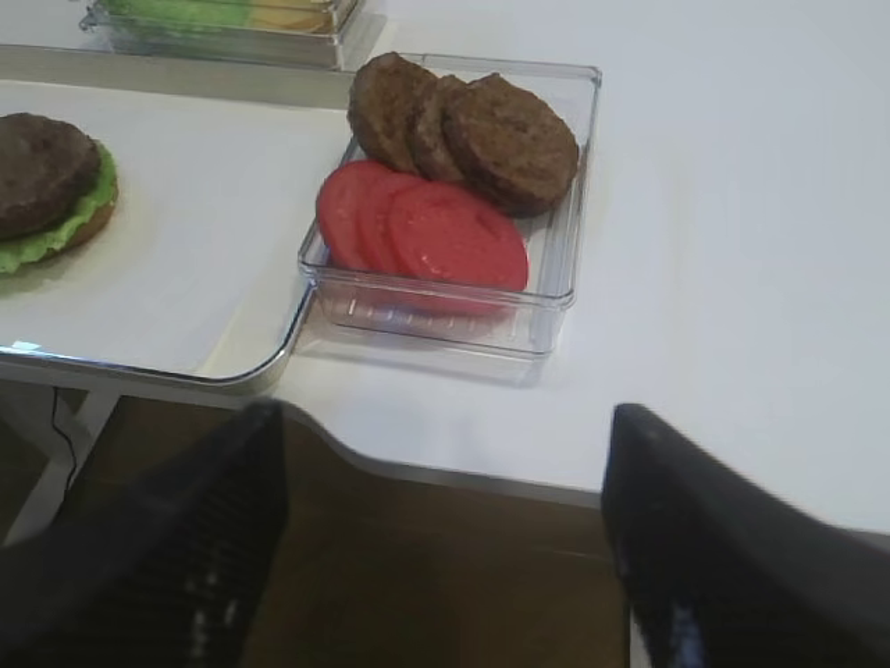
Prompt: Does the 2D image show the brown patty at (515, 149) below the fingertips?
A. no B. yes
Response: A.

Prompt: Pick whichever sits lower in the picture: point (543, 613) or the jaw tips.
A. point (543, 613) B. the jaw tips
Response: A.

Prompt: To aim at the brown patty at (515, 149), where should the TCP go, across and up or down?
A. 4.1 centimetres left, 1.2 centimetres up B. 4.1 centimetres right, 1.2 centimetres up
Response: B.

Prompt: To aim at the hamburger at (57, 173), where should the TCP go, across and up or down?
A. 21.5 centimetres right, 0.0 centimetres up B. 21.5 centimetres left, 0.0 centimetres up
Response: B.

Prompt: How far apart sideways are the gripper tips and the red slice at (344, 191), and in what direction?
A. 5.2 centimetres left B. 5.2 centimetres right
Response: A.

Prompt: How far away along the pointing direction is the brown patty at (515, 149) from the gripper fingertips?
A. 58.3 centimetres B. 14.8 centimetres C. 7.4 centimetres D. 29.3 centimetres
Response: D.

